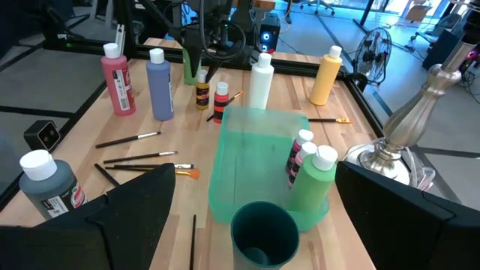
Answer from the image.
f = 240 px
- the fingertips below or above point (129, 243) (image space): Above.
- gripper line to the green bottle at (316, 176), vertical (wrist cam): Down: 11 cm.
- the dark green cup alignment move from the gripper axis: Right: 3 cm / down: 20 cm.
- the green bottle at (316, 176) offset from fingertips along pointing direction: 18 cm.
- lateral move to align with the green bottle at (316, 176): Right: 9 cm.
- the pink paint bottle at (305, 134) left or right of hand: Right.
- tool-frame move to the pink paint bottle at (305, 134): Right: 11 cm / down: 10 cm / forward: 31 cm.
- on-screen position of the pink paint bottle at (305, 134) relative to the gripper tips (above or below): Above.
